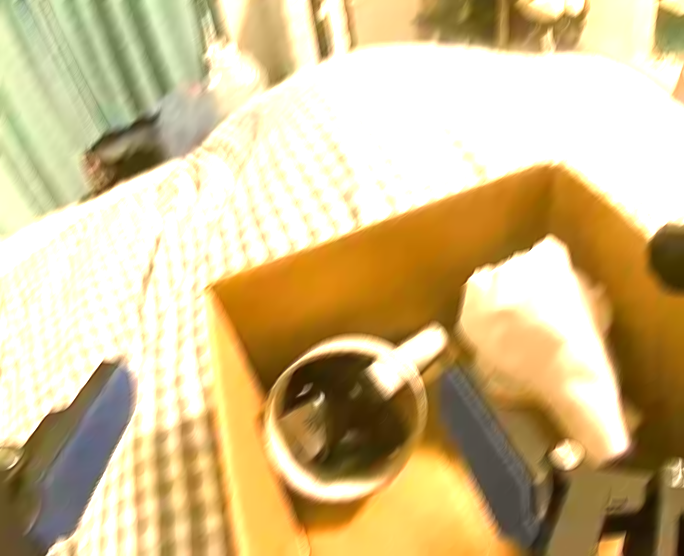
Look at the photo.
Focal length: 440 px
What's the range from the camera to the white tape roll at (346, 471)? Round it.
0.21 meters.
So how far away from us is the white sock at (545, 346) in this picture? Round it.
0.20 meters.
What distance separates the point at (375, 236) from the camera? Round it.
0.22 meters.
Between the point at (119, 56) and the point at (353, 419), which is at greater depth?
The point at (119, 56).
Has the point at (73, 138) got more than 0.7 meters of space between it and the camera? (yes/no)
Yes.
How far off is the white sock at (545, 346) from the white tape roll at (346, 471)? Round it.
0.12 meters.
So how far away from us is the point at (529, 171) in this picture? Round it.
0.23 meters.
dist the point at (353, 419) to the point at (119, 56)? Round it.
2.30 meters.
